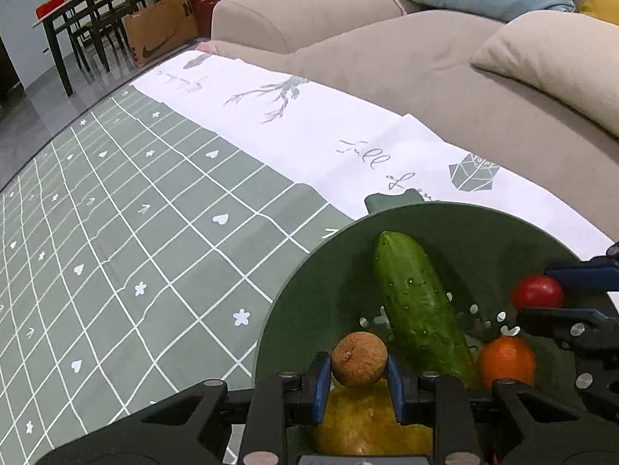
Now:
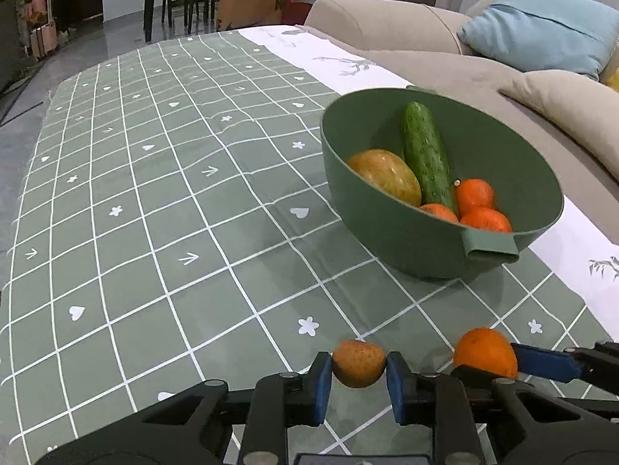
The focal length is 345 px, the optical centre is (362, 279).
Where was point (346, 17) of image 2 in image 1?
[254, 18]
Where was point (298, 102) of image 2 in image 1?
[219, 211]
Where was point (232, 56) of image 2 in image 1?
[130, 138]
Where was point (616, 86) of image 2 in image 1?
[596, 11]
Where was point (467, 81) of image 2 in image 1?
[429, 64]
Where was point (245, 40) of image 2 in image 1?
[143, 98]
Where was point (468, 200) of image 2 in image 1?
hidden
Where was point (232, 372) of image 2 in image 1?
out of view
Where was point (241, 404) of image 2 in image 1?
on the gripper
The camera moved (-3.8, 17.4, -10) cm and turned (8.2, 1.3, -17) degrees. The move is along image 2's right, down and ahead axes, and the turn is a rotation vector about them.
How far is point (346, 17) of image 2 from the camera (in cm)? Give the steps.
In image 1: (254, 18)
Lens distortion: too large to triangulate
Depth ≈ 67.8 cm
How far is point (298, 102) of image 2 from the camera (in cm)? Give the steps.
In image 1: (219, 211)
Lens distortion: too large to triangulate
Depth ≈ 40.3 cm
